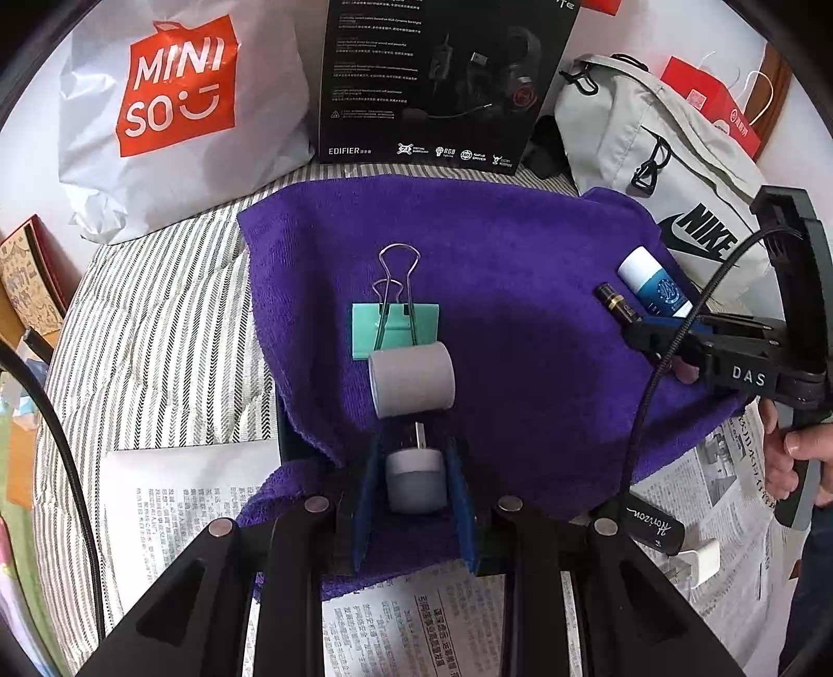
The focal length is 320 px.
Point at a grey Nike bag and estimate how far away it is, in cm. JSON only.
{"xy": [634, 139], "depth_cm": 19.6}
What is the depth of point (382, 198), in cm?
18.6
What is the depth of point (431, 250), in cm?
19.9
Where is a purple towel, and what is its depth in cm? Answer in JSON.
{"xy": [551, 384], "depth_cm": 16.3}
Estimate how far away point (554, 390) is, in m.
0.162
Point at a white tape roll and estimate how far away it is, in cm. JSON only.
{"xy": [412, 379], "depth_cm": 12.3}
